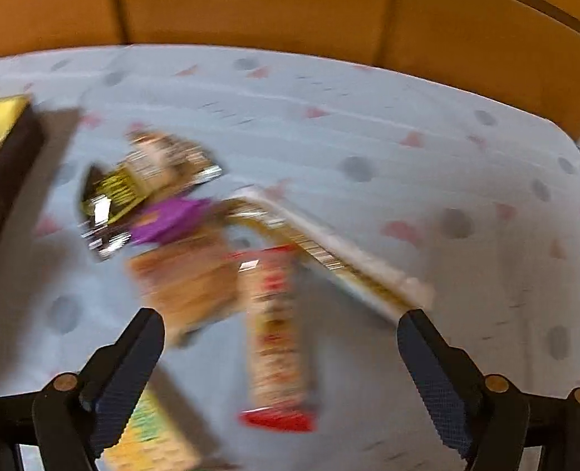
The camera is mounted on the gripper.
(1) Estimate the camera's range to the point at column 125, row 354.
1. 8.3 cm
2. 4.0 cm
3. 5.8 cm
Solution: 1. 8.3 cm
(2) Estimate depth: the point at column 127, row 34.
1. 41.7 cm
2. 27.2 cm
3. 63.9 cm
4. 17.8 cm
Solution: 1. 41.7 cm
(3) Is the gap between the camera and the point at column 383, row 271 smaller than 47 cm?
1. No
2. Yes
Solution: 2. Yes
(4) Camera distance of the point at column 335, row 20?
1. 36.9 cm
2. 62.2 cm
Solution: 1. 36.9 cm
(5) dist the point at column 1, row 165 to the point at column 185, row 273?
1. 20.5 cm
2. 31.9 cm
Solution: 1. 20.5 cm
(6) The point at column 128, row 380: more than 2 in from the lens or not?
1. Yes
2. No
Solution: 1. Yes
